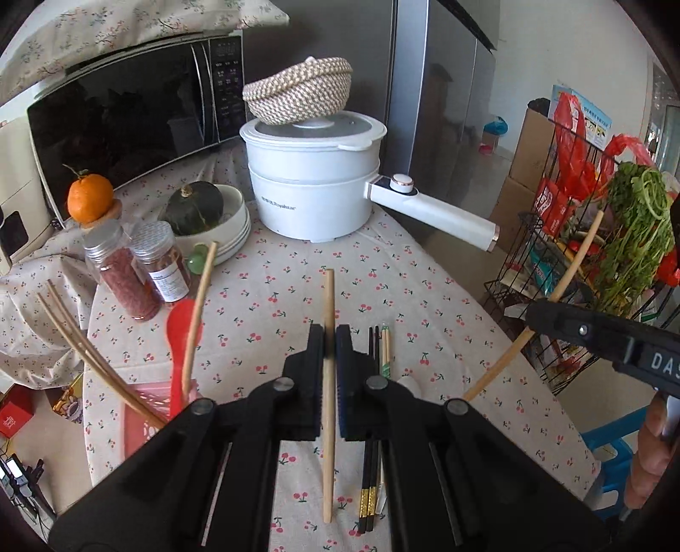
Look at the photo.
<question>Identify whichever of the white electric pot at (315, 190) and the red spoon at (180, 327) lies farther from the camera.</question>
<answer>white electric pot</answer>
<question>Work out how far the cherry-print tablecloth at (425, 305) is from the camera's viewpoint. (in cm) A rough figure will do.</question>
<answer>35</answer>
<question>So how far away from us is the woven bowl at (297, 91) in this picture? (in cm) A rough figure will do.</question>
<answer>30</answer>
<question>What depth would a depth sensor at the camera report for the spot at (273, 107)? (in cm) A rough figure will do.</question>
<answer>32</answer>
